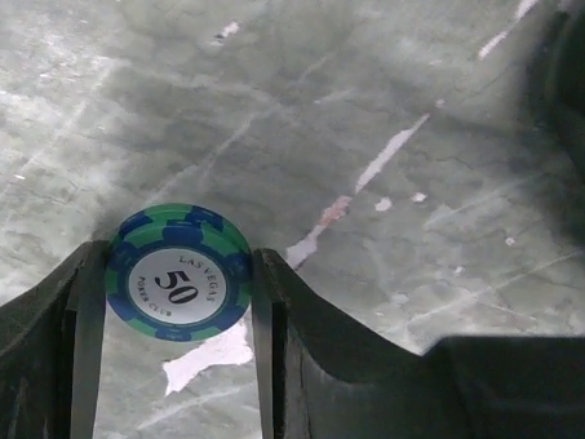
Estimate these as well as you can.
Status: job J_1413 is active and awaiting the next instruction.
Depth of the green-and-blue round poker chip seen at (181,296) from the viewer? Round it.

15 cm

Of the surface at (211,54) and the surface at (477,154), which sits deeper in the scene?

the surface at (477,154)

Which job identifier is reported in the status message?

The reported job identifier is J_1413.

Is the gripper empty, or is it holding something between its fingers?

Holding something.

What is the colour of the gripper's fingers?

Black.

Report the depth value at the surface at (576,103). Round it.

10 cm

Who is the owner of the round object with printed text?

The photo does not show who owns it, so I cannot tell.

